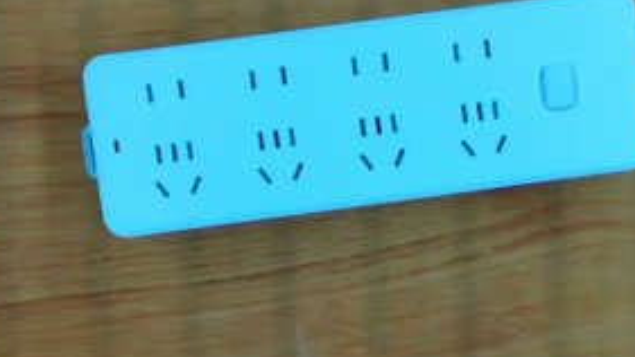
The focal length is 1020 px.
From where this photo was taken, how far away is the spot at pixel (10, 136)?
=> Close to 0.445 metres.
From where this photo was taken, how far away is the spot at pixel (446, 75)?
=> Close to 0.410 metres.
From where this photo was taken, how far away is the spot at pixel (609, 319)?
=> Close to 0.435 metres.
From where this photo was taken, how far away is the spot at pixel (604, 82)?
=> Close to 0.407 metres.
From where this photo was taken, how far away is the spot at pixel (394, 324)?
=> Close to 0.439 metres.
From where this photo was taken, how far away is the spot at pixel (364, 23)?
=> Close to 0.412 metres.
